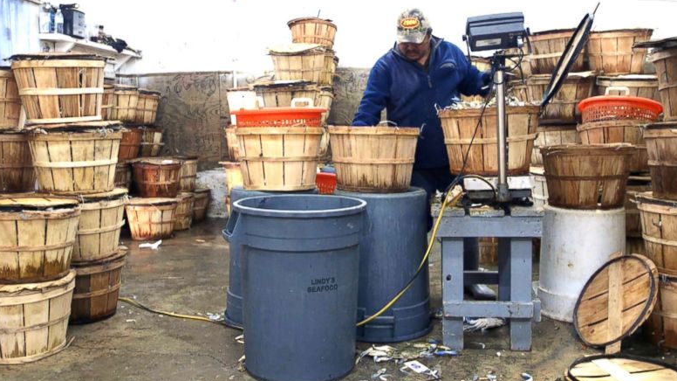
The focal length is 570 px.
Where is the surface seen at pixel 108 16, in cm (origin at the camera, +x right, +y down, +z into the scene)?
(-368, -279, 905)

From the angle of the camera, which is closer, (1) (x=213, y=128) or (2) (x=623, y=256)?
(2) (x=623, y=256)

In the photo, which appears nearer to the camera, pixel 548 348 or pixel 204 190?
pixel 548 348

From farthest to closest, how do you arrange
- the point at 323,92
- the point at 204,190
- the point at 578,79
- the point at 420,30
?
the point at 204,190
the point at 323,92
the point at 578,79
the point at 420,30

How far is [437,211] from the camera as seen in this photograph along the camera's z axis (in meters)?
3.52

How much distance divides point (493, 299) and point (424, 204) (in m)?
1.18

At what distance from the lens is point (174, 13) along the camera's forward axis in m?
9.33

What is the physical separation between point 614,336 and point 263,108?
2.58m

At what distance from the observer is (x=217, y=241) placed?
7175 millimetres

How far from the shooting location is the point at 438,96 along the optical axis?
4.31 metres

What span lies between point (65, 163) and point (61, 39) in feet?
13.5

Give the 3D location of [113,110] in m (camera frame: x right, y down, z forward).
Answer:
(-2.96, -1.05, 7.47)

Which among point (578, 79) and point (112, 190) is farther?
point (578, 79)

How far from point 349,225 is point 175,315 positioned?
1946 millimetres

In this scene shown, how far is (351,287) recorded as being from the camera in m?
3.10

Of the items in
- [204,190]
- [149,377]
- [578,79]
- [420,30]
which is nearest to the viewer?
[149,377]

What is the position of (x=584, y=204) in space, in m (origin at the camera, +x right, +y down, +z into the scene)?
(1.69, 0.09, 3.95)

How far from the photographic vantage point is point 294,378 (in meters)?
3.03

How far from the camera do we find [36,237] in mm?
3328

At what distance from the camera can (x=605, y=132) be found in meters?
4.61

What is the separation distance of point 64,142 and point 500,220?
9.72 ft

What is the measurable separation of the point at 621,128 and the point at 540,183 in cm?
113

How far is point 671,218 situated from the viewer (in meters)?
3.44
